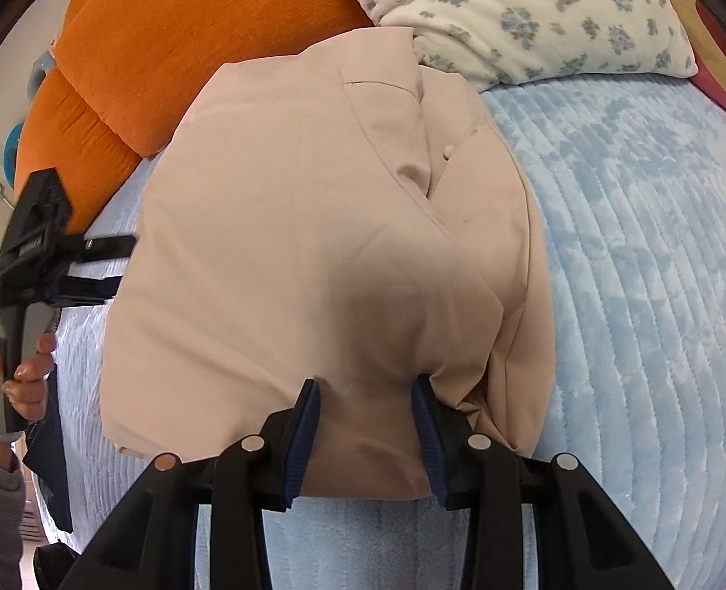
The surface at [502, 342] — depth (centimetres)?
11.2 centimetres
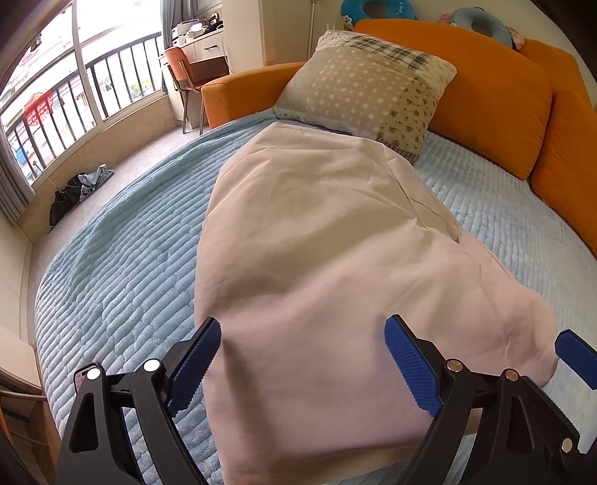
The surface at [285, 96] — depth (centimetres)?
49.7 centimetres
